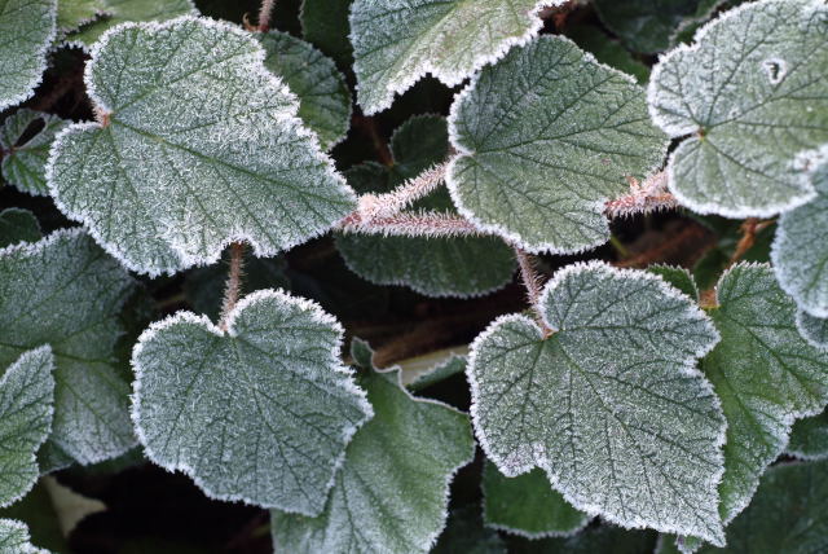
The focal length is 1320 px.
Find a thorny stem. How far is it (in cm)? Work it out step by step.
Position in the image: (232, 284)
Edge pixels: (224, 330), (239, 242)
Size in the image = √((239 - 224)² + (330 - 242)²) = 89 px
Actual size ≈ 2.2 cm
Distance from the camera = focal length × actual size / size in the image = 1320 × 2.2 / 89 = 32.6 cm
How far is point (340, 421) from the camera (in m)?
0.318
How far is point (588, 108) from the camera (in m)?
0.306
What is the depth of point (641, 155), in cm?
30.2
